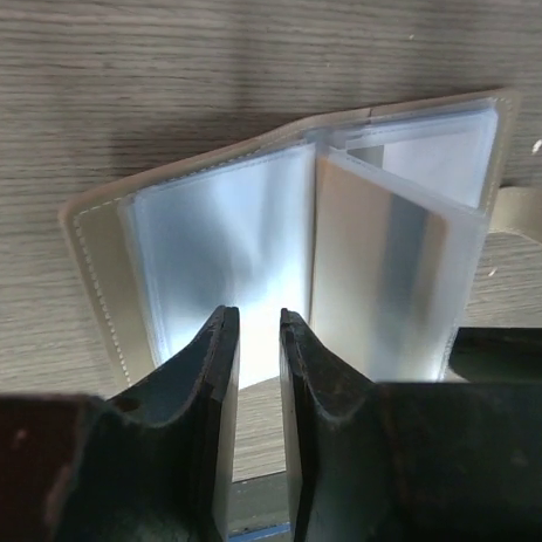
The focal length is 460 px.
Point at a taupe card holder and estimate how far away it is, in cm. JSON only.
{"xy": [349, 219], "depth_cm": 13.9}
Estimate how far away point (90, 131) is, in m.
0.13
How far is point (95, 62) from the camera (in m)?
0.12
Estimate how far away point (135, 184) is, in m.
0.14
